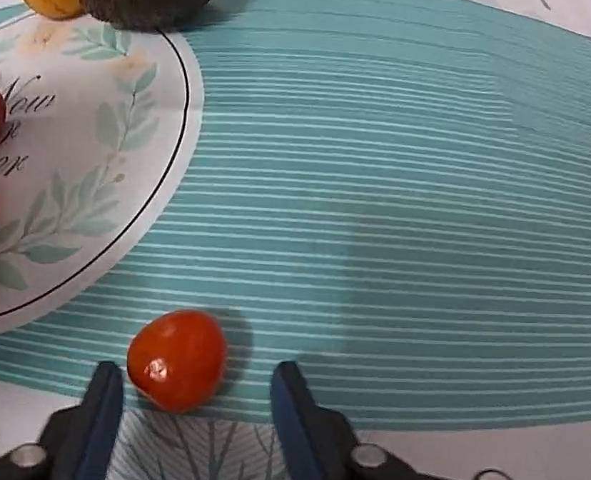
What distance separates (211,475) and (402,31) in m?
0.217

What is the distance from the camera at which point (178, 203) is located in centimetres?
15.7

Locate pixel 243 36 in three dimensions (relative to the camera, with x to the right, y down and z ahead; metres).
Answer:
(-0.021, -0.101, 0.198)

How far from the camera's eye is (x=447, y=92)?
190mm

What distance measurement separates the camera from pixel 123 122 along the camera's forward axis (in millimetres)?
172

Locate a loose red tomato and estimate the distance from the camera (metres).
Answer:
(177,358), 0.113 metres

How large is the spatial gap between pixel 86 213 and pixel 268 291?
76 mm

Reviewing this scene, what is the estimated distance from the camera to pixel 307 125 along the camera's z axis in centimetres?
17.4

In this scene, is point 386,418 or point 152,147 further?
point 152,147

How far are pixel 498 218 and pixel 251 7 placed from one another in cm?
16.0

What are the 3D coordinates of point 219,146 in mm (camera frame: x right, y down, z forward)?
(-29, -37, 169)

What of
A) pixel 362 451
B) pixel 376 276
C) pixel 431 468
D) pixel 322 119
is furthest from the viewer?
pixel 322 119

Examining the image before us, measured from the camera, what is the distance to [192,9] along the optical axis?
0.603ft

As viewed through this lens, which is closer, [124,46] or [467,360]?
[467,360]

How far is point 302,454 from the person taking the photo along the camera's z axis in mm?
84

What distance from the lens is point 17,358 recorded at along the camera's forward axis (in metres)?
0.127

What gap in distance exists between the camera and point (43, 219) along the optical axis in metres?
0.151
